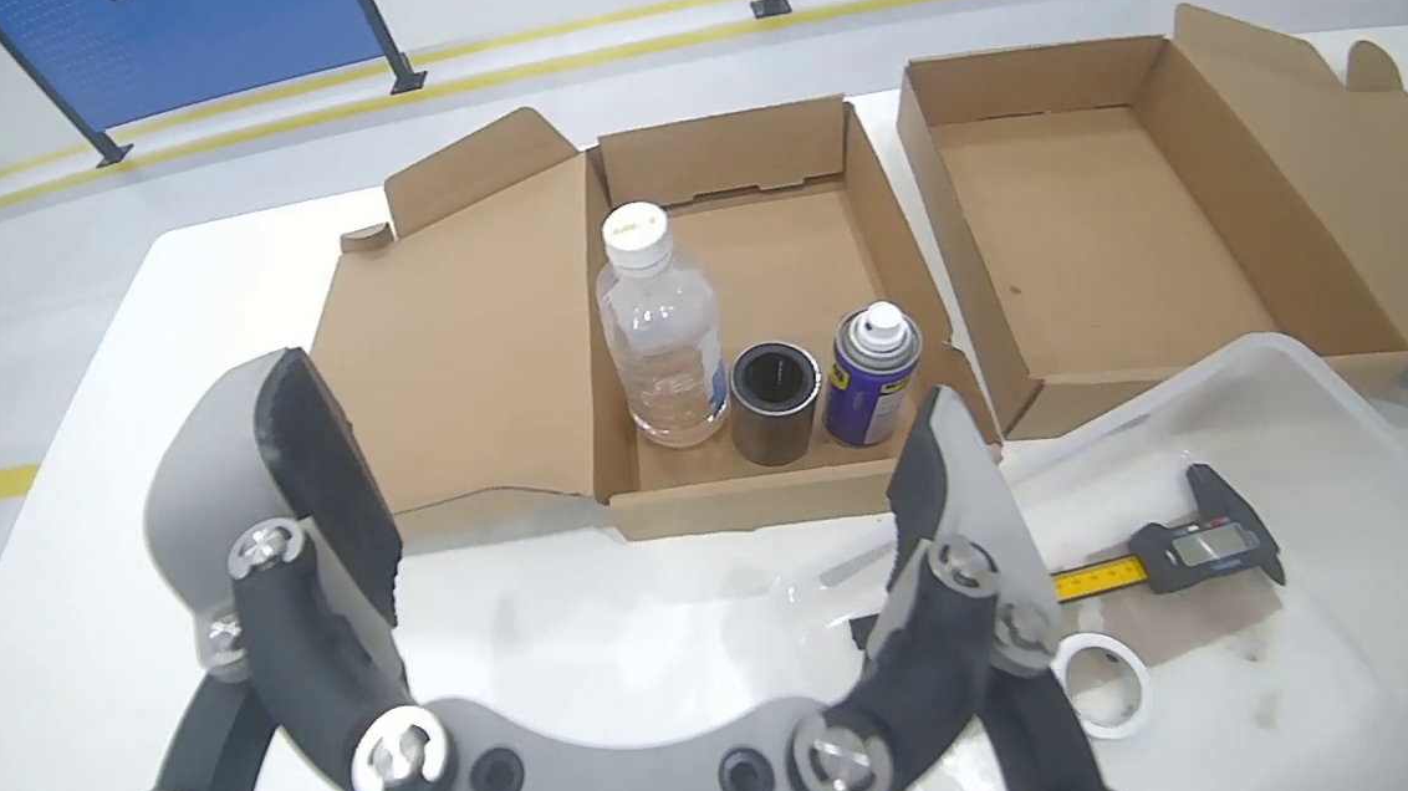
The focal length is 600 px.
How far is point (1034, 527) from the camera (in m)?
0.335
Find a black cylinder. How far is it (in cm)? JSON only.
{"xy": [776, 404], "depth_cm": 33.1}
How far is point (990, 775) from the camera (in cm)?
27.7
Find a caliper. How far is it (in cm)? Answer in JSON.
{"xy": [1192, 545], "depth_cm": 29.8}
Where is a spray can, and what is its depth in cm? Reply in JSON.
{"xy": [875, 379], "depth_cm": 30.9}
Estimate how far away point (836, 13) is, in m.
2.142
